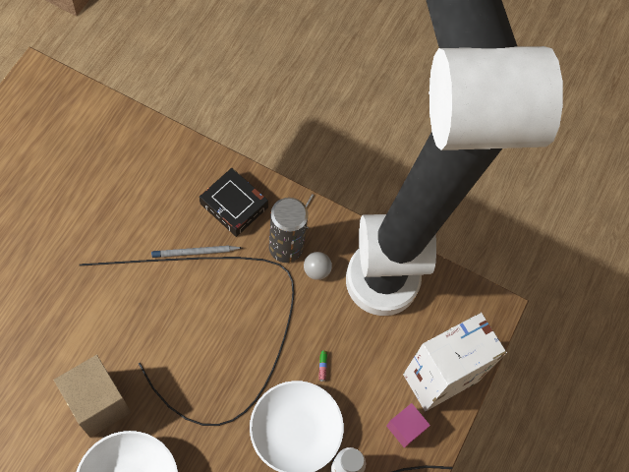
The z-distance from the camera to the bowl at pixel 296,427 is 1.34 m.
The point at 342,455 appears at a camera distance of 1.24 m.
The distance from the camera to the can at pixel 288,229 is 1.31 m.
From where the picture was taken, the box at pixel 234,202 is about 1.44 m away.
Relative to the camera, the point at 371,301 sits at a depth of 1.39 m.
Between the point at 350,200 and the point at 108,412, the lens is nearest to the point at 108,412.
The distance between the lens and the point at 126,431 is 1.27 m.
The distance from the camera to the point at 96,468 is 1.28 m.
